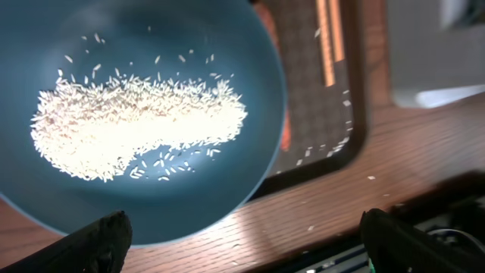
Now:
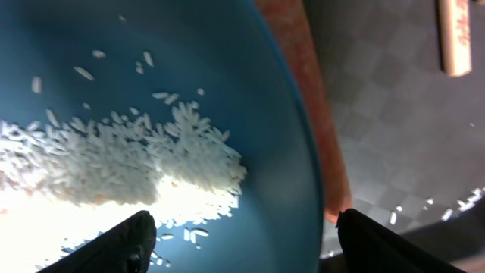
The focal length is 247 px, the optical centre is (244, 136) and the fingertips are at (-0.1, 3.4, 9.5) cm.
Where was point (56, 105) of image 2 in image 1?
[163, 70]
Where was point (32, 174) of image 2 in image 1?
[142, 102]
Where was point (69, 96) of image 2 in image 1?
[171, 67]
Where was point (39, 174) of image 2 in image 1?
[146, 102]
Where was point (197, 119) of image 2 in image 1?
[227, 88]
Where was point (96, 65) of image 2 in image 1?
[187, 56]
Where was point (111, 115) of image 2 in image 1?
[188, 80]
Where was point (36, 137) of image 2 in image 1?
[147, 85]
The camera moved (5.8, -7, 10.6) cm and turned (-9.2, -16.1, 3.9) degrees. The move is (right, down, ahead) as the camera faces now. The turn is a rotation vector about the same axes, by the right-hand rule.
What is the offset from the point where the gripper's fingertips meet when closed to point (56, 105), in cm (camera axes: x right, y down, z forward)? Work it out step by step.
In image 1: (163, 70)
Lens distortion: small
Corrected for the turn = (163, 70) rotated by (9.2, 16.1, -3.9) degrees = (227, 33)
Parallax in x = 227 − 56 = 171 px
Pixels from centre = 227 − 244 = -17 px
Depth = (focal length × move right − pixels from centre × move ahead) ÷ parallax = (247 × 5.8 − (-17) × 10.6) ÷ 171 = (1432.6 − (-180.2)) ÷ 171 = 1612.8 ÷ 171 = 9.4 cm
Right of the camera = (x − centre x) × depth ÷ focal length = (56 − 244) × 9.4 ÷ 247 = -7.2 cm
Down from the camera = (y − centre y) × depth ÷ focal length = (105 − 136) × 9.4 ÷ 247 = -1.2 cm
From the fingertips = (right, down, depth) − fingertips = (-7.2, -1.2, 9.4) − (-0.1, 3.4, 9.5) = (-7.1, -4.6, -0.1) cm
Between the fingers? no
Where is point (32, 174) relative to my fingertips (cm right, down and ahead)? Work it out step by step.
In image 1: (142, 102)
Lens distortion: small
Corrected for the turn = (142, 102) rotated by (9.2, 16.1, -3.9) degrees = (211, 69)
Parallax in x = 211 − 32 = 179 px
Pixels from centre = 211 − 244 = -33 px
Depth = (focal length × move right − pixels from centre × move ahead) ÷ parallax = (247 × 5.8 − (-33) × 10.6) ÷ 179 = (1432.6 − (-349.8)) ÷ 179 = 1782.4 ÷ 179 = 10.0 cm
Right of the camera = (x − centre x) × depth ÷ focal length = (32 − 244) × 10.0 ÷ 247 = -8.6 cm
Down from the camera = (y − centre y) × depth ÷ focal length = (174 − 136) × 10.0 ÷ 247 = 1.5 cm
From the fingertips = (right, down, depth) − fingertips = (-8.6, 1.5, 10.0) − (-0.1, 3.4, 9.5) = (-8.5, -1.9, 0.5) cm
Between the fingers? no
